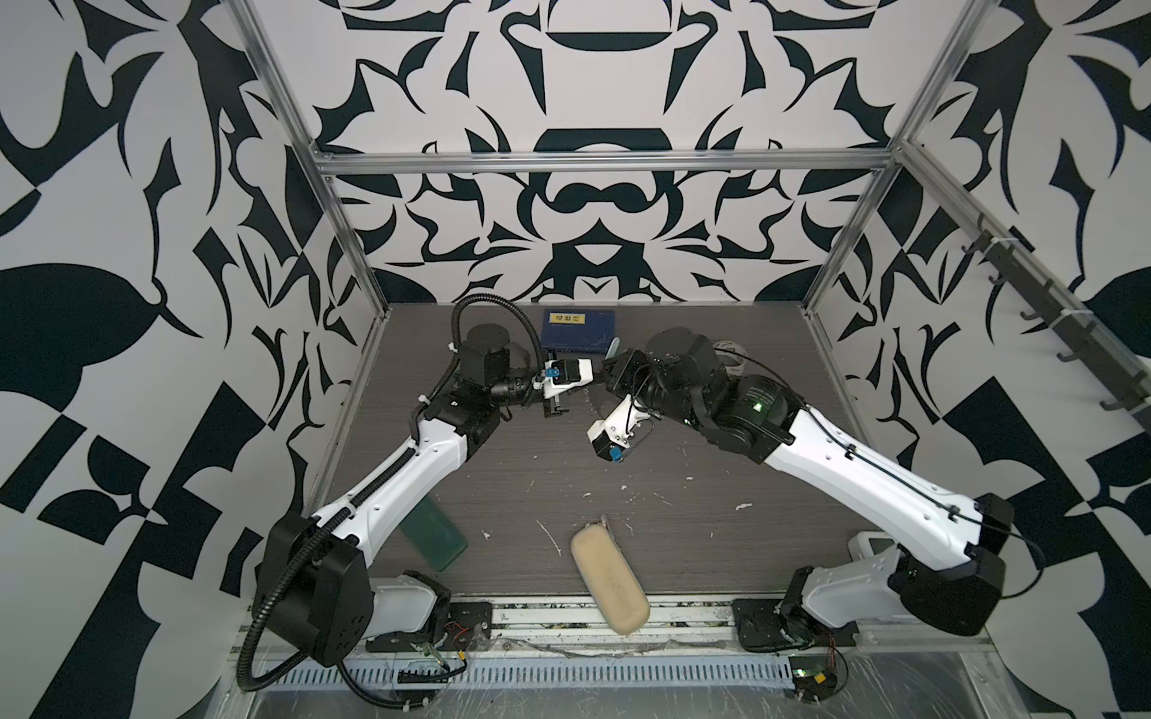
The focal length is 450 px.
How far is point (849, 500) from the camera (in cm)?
45.0
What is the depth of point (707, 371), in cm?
48.6
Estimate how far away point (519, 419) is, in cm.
71.0
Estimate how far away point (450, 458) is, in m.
0.548
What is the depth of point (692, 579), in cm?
81.0
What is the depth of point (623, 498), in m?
0.901
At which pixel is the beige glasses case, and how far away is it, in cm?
(609, 578), 76.6 cm
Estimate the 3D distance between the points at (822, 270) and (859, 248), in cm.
11.5
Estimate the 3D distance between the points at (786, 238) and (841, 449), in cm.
82.0
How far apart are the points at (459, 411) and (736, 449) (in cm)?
34.1
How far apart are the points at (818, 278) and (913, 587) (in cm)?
92.1
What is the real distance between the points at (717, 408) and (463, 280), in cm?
88.6
